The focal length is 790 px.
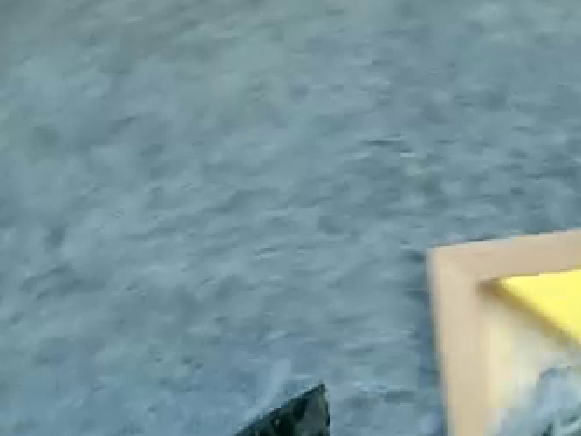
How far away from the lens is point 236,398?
0.186m

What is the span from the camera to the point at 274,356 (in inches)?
7.38

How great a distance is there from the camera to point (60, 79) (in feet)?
0.725

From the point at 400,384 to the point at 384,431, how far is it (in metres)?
0.011

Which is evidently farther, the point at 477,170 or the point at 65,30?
the point at 65,30

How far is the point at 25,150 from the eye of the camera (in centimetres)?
21.6

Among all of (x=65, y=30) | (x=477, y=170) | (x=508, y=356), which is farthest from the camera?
(x=65, y=30)

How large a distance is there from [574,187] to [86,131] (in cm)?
12.5

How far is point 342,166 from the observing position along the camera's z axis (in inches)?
7.87

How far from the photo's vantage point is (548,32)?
0.202 metres

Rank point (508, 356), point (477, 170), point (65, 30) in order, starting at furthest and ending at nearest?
1. point (65, 30)
2. point (477, 170)
3. point (508, 356)

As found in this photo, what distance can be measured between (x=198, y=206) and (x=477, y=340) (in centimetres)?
7.8

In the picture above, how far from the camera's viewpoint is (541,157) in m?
0.192

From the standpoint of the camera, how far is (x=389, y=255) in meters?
0.190

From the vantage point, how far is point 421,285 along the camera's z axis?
0.187 meters

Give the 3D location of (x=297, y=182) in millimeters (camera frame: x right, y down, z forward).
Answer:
(2, -9, 201)

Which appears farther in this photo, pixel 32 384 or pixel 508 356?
pixel 32 384

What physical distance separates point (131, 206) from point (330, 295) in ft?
0.185

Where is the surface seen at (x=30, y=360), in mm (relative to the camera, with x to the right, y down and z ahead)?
(-63, 35, 198)

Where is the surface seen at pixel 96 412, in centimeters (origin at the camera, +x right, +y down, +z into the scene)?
(-4.6, 4.7, 19.1)

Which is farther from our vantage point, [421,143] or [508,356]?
[421,143]

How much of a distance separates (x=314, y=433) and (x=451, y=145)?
0.099 metres
